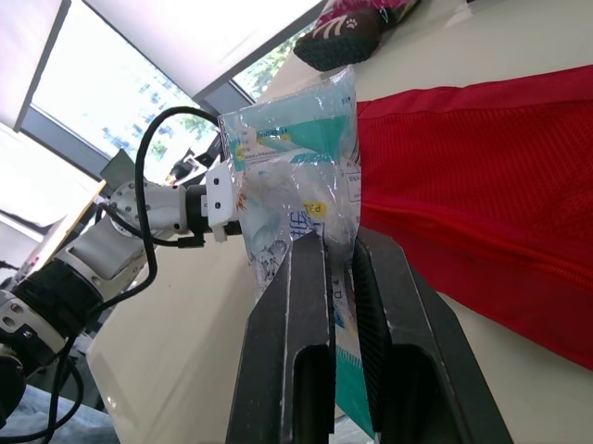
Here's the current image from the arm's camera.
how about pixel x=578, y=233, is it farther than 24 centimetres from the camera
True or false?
false
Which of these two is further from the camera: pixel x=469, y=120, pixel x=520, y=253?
pixel x=469, y=120
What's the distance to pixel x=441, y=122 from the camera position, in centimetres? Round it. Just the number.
31
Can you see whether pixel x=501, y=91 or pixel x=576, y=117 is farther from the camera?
pixel x=501, y=91
